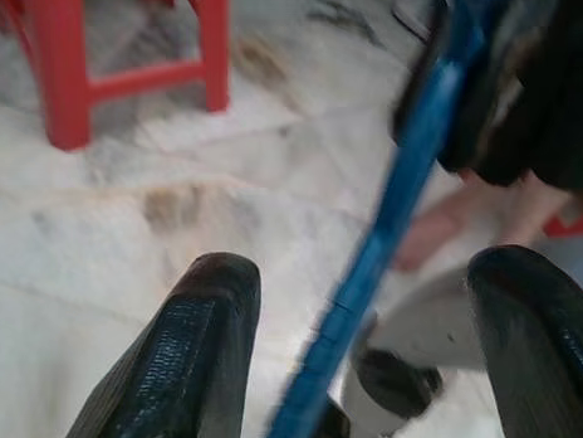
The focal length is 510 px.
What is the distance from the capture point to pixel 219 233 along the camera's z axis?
2.996ft

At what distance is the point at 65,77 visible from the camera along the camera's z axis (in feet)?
2.72

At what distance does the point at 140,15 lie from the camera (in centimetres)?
110.8

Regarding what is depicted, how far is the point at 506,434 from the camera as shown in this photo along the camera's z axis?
0.08 m

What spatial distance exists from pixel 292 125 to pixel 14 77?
1.710 ft

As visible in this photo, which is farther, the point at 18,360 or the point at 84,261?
the point at 84,261

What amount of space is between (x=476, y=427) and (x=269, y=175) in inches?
23.02

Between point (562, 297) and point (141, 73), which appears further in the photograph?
point (141, 73)

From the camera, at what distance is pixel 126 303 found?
82.2 centimetres

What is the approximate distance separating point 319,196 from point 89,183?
412 mm

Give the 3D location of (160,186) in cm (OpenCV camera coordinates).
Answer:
(-23.2, -5.6, 93.7)

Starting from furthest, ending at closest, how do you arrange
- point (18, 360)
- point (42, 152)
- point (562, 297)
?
point (42, 152) → point (18, 360) → point (562, 297)

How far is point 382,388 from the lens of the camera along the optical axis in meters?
0.44

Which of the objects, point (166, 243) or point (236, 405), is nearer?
point (236, 405)

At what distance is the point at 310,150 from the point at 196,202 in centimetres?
26.0

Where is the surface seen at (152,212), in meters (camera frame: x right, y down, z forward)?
(-0.239, -0.011, 0.911)

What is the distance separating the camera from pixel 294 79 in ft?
3.73

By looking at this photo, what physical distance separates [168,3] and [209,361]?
120.3 cm

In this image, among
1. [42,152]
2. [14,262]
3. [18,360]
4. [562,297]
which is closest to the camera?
[562,297]

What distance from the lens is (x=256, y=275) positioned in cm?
9.9

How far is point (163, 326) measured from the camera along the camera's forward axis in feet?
0.23

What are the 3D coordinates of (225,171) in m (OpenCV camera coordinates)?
(-0.122, -0.088, 0.980)

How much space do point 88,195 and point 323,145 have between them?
0.46m
